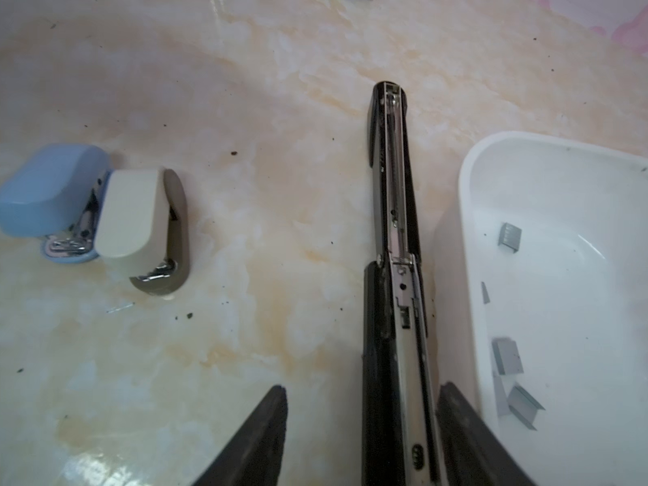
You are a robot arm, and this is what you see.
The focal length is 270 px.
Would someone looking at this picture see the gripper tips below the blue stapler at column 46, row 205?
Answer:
yes
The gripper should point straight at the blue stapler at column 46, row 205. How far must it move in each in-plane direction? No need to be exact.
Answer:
14 centimetres left; 5 centimetres up
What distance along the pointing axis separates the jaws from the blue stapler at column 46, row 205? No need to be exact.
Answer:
6 centimetres
